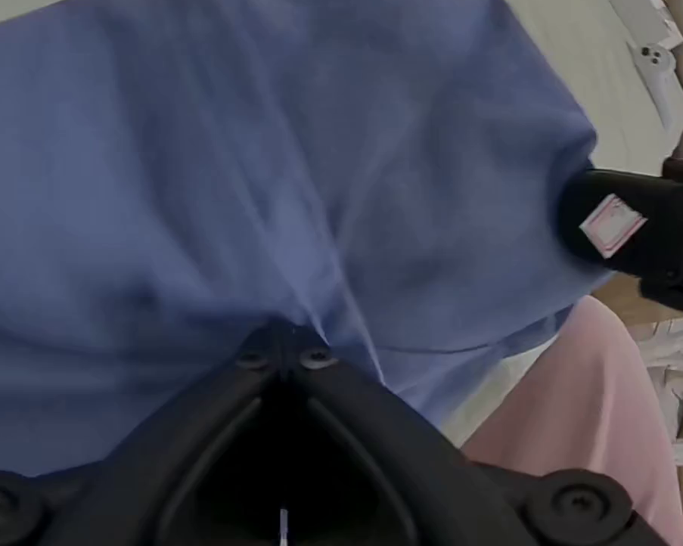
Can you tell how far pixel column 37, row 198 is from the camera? about 3.7 in
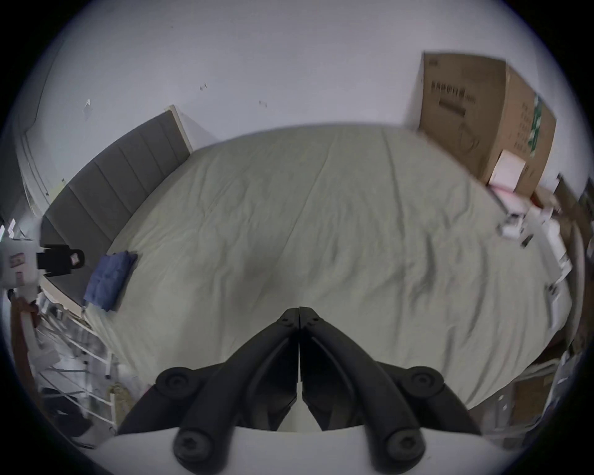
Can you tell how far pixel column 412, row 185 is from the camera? about 15.6 in
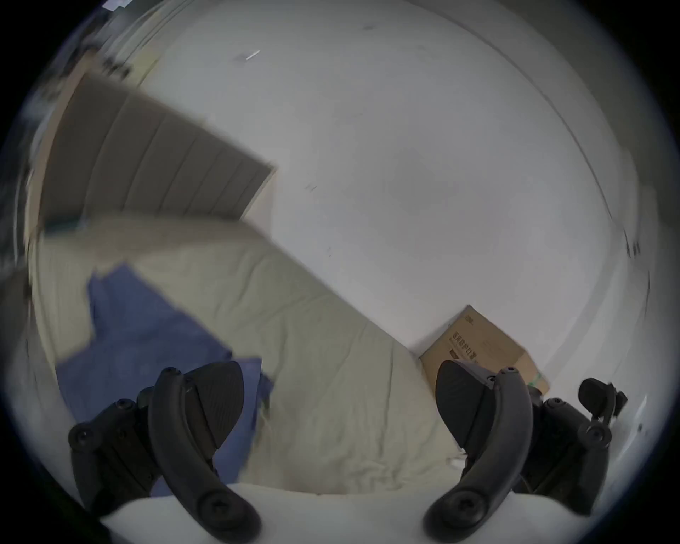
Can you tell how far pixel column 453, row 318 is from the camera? about 46.0 in
